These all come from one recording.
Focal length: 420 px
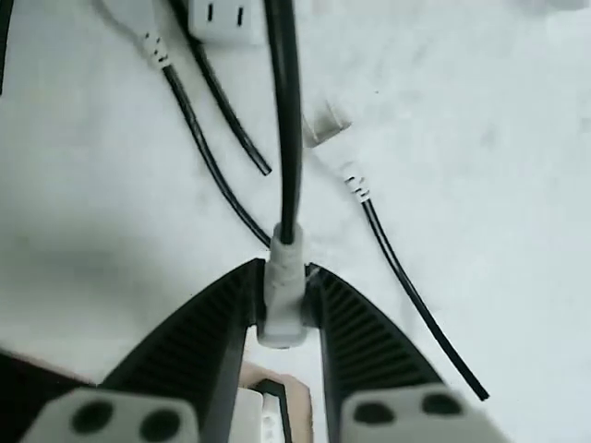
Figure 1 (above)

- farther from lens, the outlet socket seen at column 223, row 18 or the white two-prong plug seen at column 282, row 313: the outlet socket
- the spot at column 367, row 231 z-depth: 224mm
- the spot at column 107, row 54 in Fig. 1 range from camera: 192mm
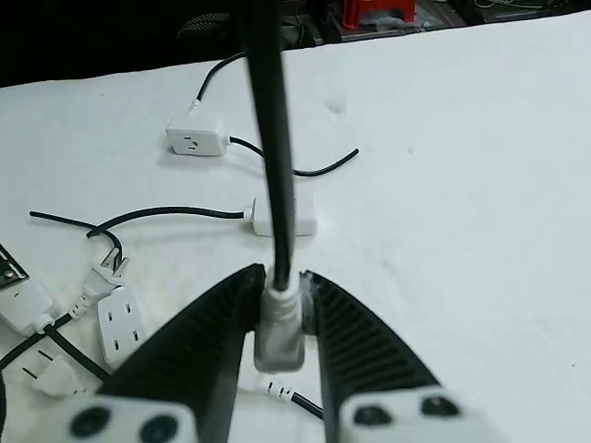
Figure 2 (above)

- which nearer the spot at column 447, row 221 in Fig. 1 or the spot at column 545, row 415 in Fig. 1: the spot at column 447, row 221 in Fig. 1
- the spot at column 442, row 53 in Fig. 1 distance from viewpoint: 193mm
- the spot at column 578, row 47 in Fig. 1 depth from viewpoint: 193mm
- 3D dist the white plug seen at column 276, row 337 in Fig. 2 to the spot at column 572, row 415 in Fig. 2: 210mm
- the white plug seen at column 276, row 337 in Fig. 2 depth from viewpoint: 120mm
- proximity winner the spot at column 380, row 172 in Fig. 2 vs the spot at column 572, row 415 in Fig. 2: the spot at column 572, row 415 in Fig. 2
